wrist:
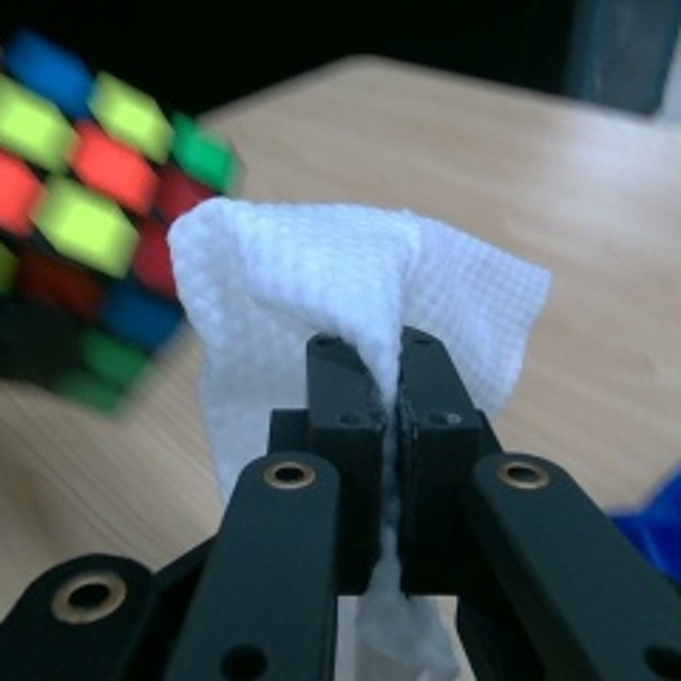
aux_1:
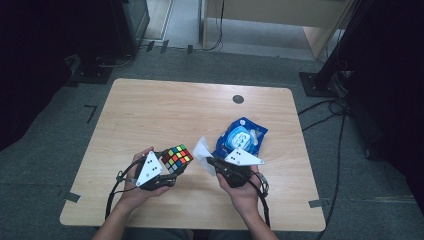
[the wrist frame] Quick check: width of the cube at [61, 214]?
22 millimeters
